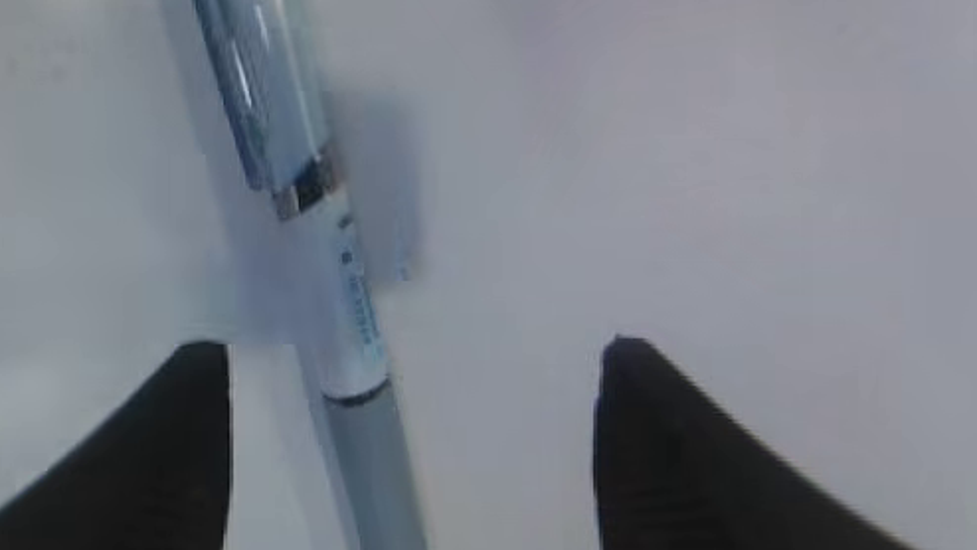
Which way is the pen seen at <293, 135>, left or right of the gripper jaws?
(a) right (b) left
=> b
Given the gripper's current pointing direction, how far ahead of the fingertips is the pen seen at <293, 135>?
(a) 3 cm (b) 2 cm (c) 6 cm
=> a
